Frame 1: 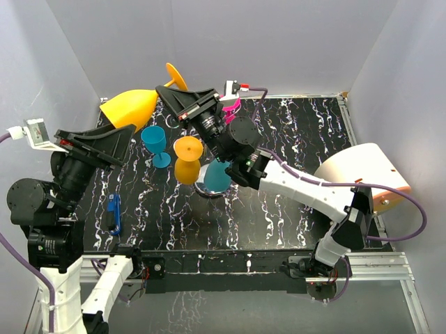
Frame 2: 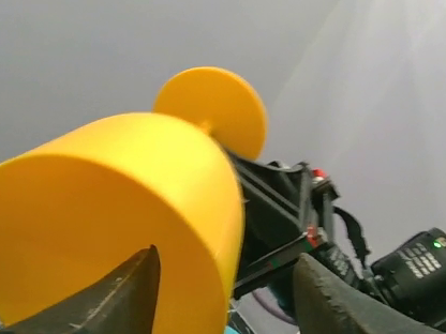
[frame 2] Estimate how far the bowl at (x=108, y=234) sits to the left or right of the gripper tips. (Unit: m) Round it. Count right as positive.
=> -0.03
